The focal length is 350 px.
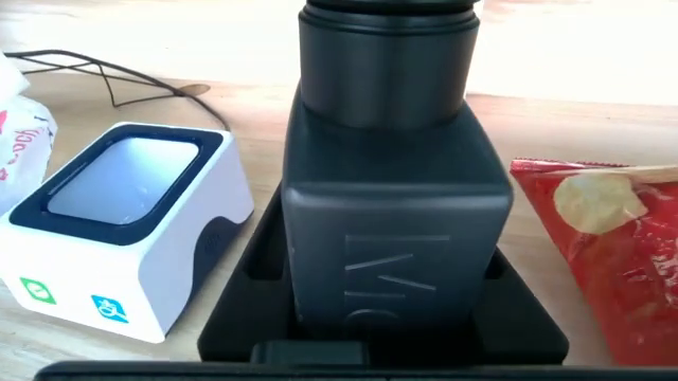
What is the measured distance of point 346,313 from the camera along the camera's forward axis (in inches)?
2.75

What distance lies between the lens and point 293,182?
5.5cm

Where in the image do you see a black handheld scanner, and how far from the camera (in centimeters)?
(387, 254), 6.0 centimeters

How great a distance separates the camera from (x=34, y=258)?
0.164m

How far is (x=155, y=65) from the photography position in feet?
1.627

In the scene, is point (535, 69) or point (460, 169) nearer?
point (460, 169)

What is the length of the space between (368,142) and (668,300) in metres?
0.145

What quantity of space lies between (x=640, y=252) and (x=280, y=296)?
15.4 centimetres

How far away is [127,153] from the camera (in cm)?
21.2

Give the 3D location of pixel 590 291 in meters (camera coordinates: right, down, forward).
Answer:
(0.124, 0.049, 0.167)

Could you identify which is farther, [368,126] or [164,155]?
[164,155]

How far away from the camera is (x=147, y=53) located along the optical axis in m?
0.488

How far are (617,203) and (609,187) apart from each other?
1.1cm

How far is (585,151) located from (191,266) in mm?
325

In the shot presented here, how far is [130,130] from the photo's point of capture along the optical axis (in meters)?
0.226

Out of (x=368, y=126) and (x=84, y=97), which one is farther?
(x=84, y=97)

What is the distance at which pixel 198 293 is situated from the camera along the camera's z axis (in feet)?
0.657

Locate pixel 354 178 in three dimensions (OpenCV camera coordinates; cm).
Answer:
(0.3, -0.2, 5.5)
